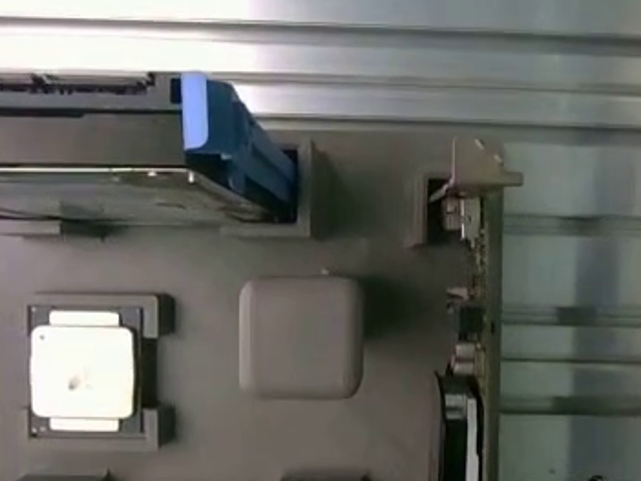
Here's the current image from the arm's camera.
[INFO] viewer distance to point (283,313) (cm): 17.2
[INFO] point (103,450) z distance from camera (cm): 30.7
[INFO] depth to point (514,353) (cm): 30.8
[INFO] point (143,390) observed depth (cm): 30.9
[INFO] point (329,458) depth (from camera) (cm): 30.9
